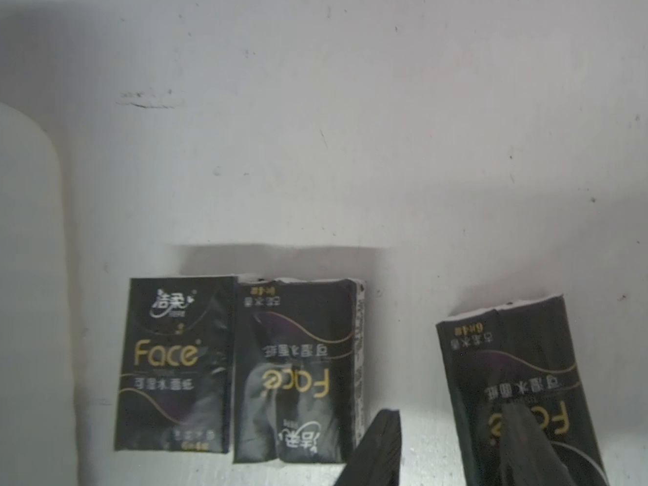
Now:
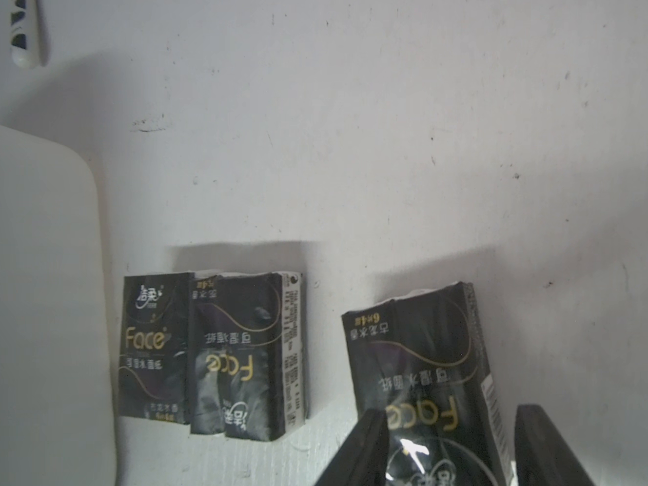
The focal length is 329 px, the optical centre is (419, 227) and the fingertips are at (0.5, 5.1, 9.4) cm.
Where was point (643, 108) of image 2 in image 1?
out of view
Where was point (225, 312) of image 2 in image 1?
[294, 322]
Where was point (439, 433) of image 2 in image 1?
[550, 437]
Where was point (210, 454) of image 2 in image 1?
out of view
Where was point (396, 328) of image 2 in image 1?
[501, 338]
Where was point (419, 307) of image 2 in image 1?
[524, 317]
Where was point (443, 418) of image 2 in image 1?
[553, 422]
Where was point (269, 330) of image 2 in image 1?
[346, 341]
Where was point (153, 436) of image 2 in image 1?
[141, 474]
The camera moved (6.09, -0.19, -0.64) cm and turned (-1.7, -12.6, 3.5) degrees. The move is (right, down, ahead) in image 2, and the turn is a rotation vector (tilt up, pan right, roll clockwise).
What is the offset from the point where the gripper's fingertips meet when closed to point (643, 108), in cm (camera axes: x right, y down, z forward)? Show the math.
Match in image 1: out of view, so can't triangulate
Depth ≈ 10.9 cm
Right of the camera ≈ 7.4 cm
Down from the camera ≈ -3.7 cm
From the fingertips = (right, down, depth) - fingertips = (7.4, -3.7, 10.9) - (0.5, 5.1, 9.4) = (6.9, -8.8, 1.5) cm
If I closed now, would that point be between the fingertips? no
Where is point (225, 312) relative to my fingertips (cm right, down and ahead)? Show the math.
Match in image 1: (294, 322)
Lens distortion: small
Without the rotation = (294, 322) rotated by (1.7, 12.6, -3.5) degrees = (377, 312)
Disparity in x = 377 - 225 = 152 px
Pixels from centre = 377 - 419 = -42 px
Depth = (focal length · move right - pixels from centre · move ahead) / disparity = (329 · 6.09 - (-42) · (-0.64)) / 152 = (2003.61 - 26.88) / 152 = 1976.73 / 152 = 13.0 cm
Right of the camera ≈ -7.7 cm
Down from the camera ≈ 3.1 cm
From the fingertips = (right, down, depth) - fingertips = (-7.7, 3.1, 13.0) - (0.5, 5.1, 9.4) = (-8.2, -2.0, 3.6) cm
If I closed now, would that point be between the fingertips? no
